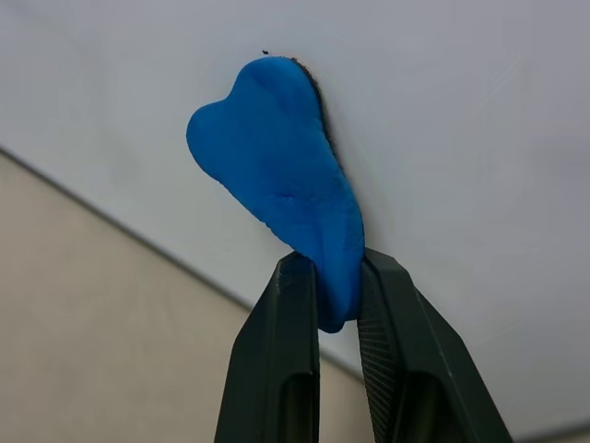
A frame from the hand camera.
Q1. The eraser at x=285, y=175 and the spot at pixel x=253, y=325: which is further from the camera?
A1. The eraser at x=285, y=175.

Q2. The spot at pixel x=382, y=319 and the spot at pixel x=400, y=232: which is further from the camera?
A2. The spot at pixel x=400, y=232.

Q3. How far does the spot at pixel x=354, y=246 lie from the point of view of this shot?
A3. 8.6 centimetres.

